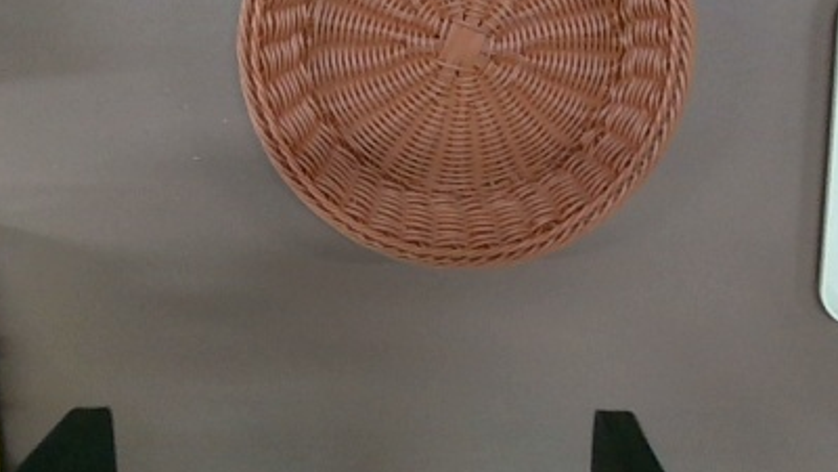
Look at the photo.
Operator: How much must you move, and which ways, to put your fingers on the basket located at column 468, row 34? Report lengths in millimeters. A rough figure will do.
Robot: Right 48 mm / up 72 mm / forward 419 mm.
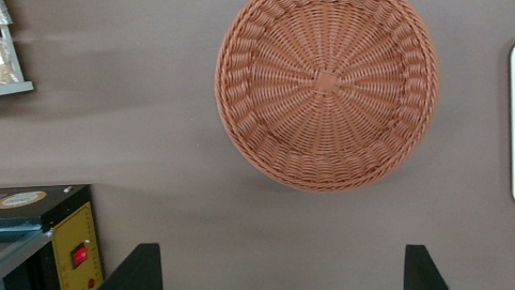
Operator: How much must you move, and which ways, to put your fingers on the basket located at column 327, row 80? Report lengths in millimeters. A rough figure will do.
Robot: Right 29 mm / up 33 mm / forward 436 mm.
